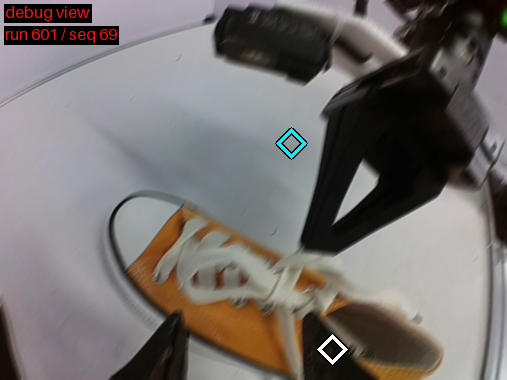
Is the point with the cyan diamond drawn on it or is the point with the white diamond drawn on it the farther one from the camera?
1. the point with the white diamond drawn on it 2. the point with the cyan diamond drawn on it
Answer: 2
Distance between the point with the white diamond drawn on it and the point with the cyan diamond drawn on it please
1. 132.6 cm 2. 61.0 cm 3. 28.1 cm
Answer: 3
